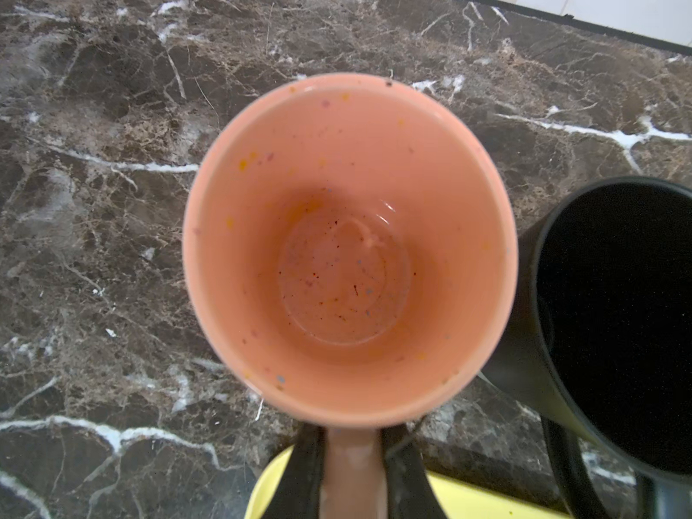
Q1. Estimate, in the real 3D scene, the distance from point [428, 402] to point [655, 35]. Give it in centimeters.
A1. approx 40.4 centimeters

Q2. Who's closer to the camera, point [159, 341] or point [399, 407]?
A2. Point [399, 407] is nearer the lens.

Q3. Depth-wise, point [191, 356] or point [683, 117]: which comes first?
A3. Point [191, 356].

Q4. At what distance from the camera does point [569, 24] appear in centimeters?
A4. It's about 24.7 centimeters away.

Q5. what depth is point [655, 35] at
Give it in centimeters.
A5. Maybe 26.3 centimeters.

Q6. distance camera point [428, 402]
Give it in centimeters.
A6. Somewhere near 7.2 centimeters.

